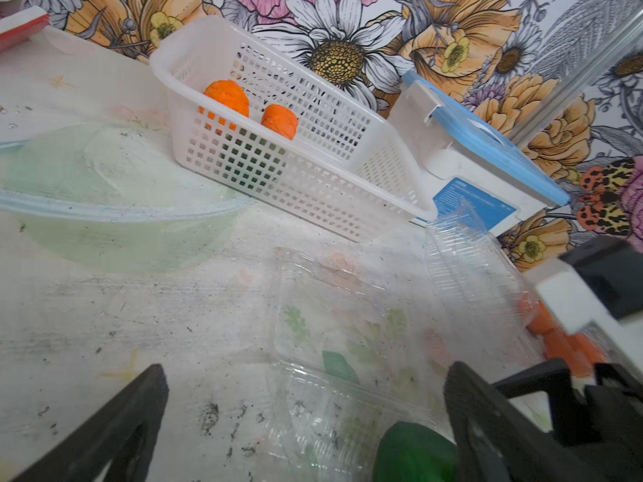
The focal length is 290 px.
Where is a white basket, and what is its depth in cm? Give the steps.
Location: (339, 176)
Edges: (150, 59), (410, 219)
Span in pixels = √((410 − 150)² + (219 − 59)²) = 305 px
Real span ≈ 30.3 cm
Depth = focal length × real span / span in pixels = 290 × 30.3 / 305 = 28.8 cm
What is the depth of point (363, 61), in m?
0.550
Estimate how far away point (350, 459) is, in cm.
21.9
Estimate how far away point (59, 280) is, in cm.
19.8
